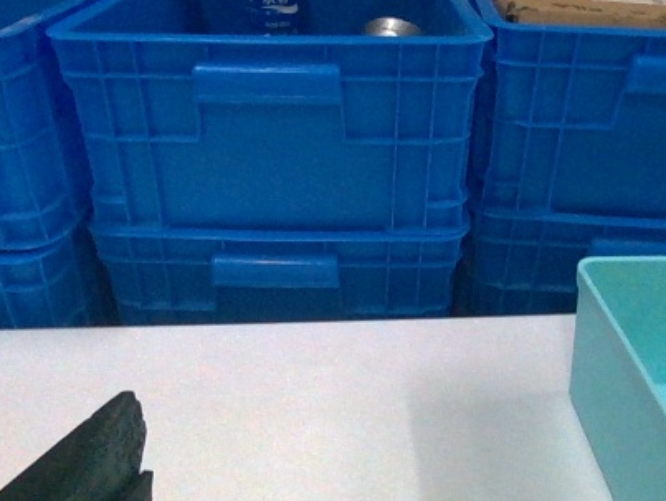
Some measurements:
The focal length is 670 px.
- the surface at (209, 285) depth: 22.4 inches
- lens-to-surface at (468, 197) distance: 21.2 inches
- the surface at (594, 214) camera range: 22.2 inches
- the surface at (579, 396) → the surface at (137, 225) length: 14.0 inches
